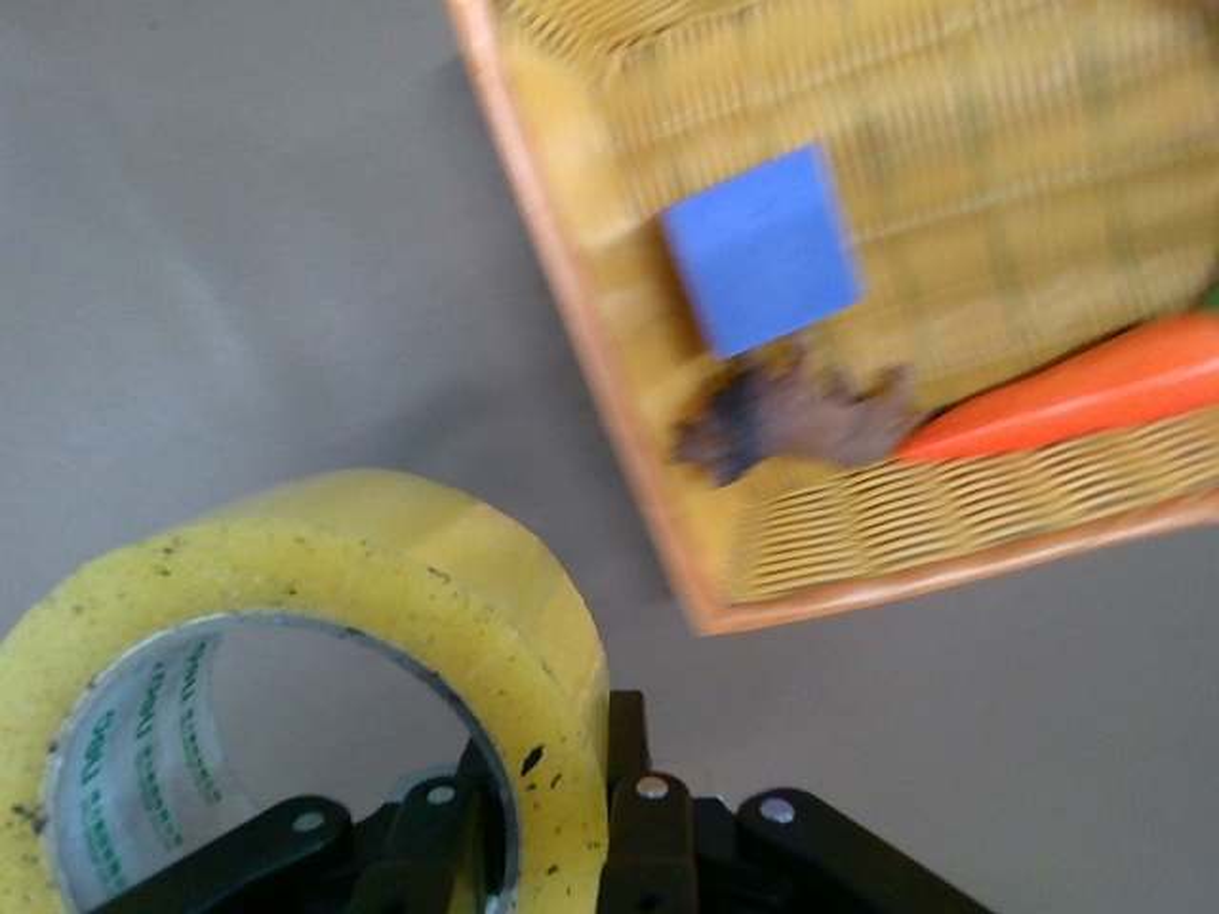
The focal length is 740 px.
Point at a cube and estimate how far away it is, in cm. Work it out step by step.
Position in the image: (759, 248)
Opposite edges: (684, 285), (843, 221)
Span in the image = sqrt((843 - 684)^2 + (285 - 221)^2) = 171 px
True span: about 6.3 cm
Distance = focal length * true span / span in the image = 740 * 6.3 / 171 = 27.3 cm
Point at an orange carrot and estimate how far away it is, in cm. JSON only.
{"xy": [1153, 372], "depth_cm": 31.0}
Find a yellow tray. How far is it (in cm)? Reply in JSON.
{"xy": [1021, 143], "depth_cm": 31.5}
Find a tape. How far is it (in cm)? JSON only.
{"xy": [391, 560], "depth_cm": 11.1}
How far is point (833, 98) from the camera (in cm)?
31.4
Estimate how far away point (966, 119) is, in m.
0.314
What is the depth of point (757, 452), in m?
0.307
